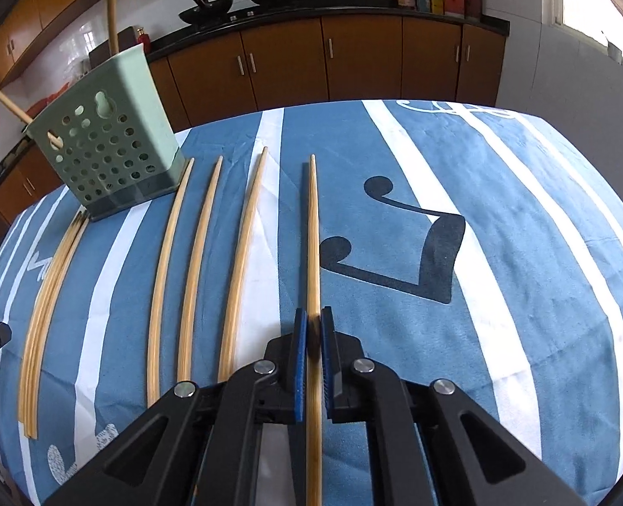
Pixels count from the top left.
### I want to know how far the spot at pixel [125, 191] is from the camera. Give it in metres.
0.197 m.

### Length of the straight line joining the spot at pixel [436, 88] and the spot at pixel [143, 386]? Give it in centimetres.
163.1 cm.

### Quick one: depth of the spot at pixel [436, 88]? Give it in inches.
44.1 in.

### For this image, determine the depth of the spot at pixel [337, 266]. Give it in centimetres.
14.5 cm.

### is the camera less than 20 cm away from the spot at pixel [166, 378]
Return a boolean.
True

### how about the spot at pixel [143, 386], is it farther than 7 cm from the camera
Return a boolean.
True

